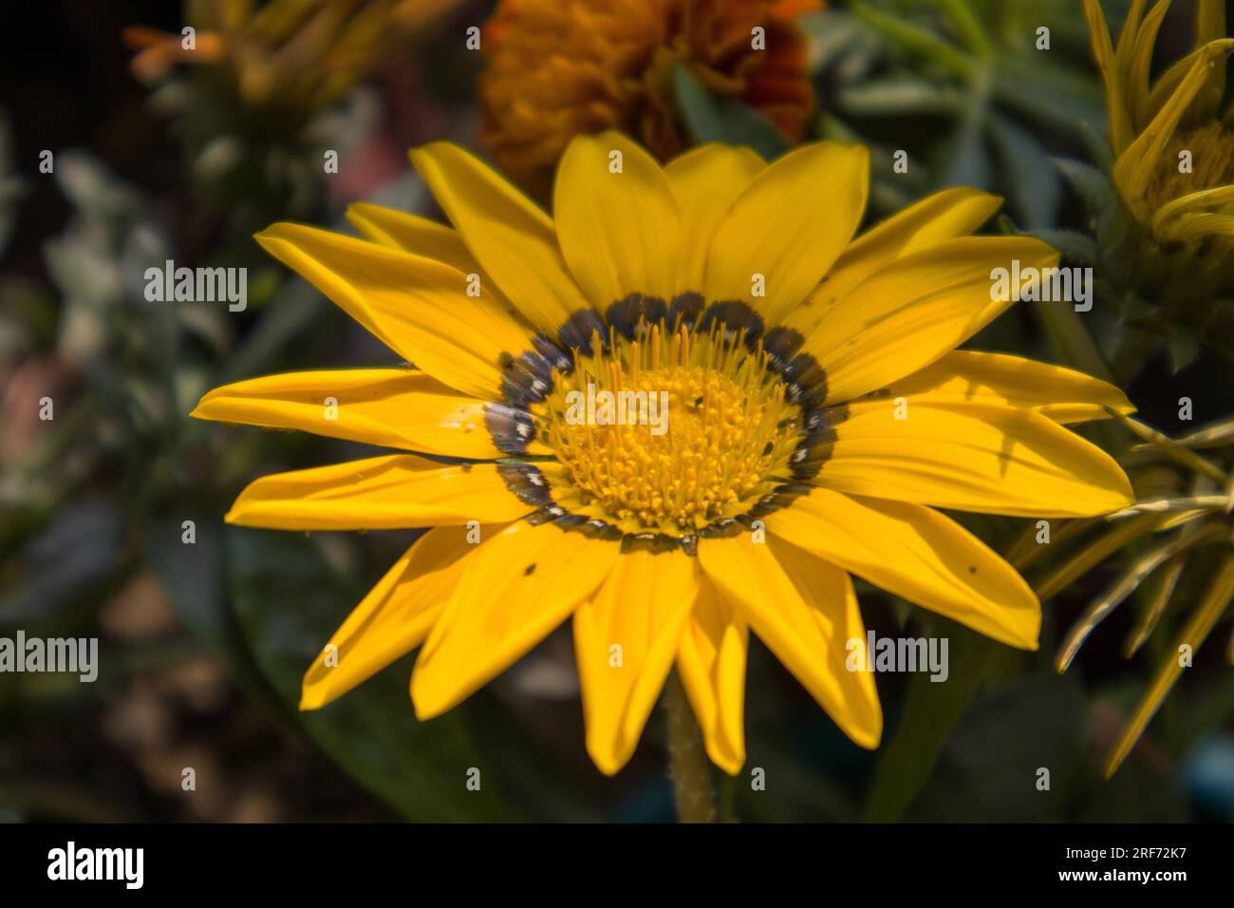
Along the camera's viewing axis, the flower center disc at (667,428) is 0.17 m out.
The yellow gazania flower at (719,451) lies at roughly 0.17 m from the camera.
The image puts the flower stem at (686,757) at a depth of 0.16 m.
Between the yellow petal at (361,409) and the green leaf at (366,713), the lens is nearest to the yellow petal.
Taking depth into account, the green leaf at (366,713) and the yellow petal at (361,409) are 0.04 m apart.
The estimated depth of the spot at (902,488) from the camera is 0.15 m.
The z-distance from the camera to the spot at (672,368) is 0.18 m.
